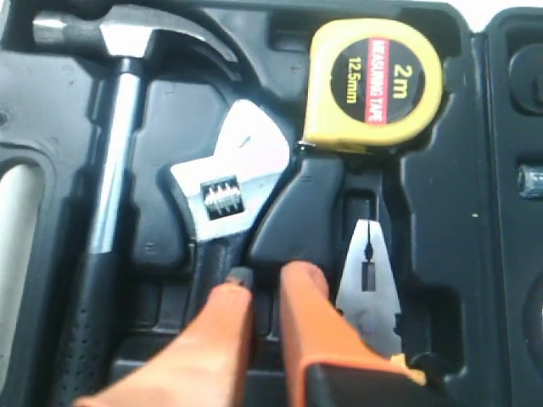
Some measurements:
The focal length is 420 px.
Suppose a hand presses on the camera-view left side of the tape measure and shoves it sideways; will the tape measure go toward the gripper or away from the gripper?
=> Away from the gripper
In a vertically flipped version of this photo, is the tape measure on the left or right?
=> Right
